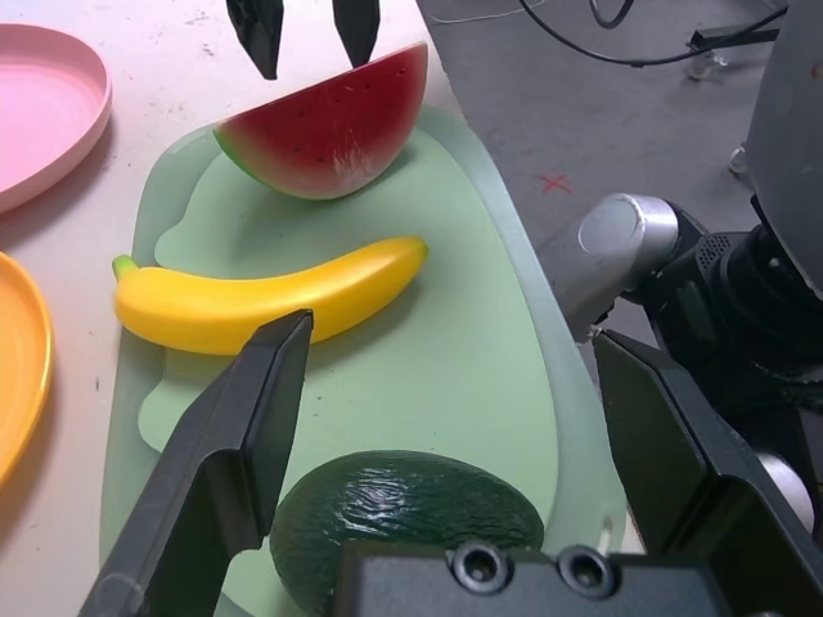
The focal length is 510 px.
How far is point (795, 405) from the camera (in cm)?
31.9
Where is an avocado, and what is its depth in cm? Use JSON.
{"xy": [397, 516], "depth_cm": 13.7}
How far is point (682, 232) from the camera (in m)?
0.462
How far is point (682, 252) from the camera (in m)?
0.451
